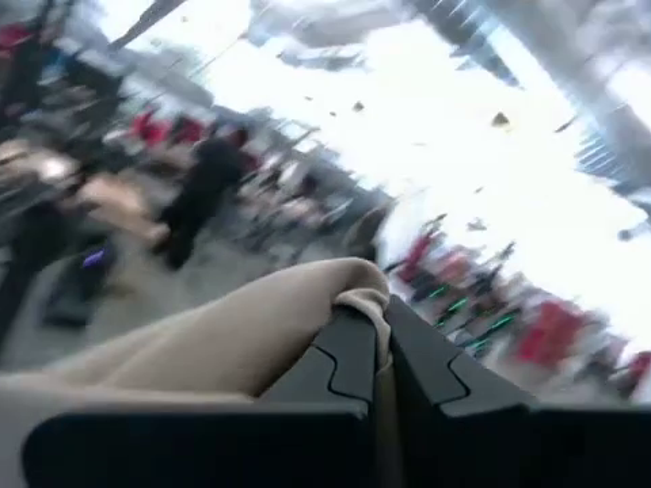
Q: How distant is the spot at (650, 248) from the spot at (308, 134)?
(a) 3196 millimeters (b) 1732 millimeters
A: a
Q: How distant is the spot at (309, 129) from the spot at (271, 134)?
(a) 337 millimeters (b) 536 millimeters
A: a
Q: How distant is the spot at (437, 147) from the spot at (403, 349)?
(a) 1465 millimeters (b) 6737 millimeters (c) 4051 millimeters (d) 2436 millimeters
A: c
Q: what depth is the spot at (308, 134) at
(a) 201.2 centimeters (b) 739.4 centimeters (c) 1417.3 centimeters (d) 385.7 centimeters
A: d
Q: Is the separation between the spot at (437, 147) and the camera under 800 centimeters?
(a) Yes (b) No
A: a
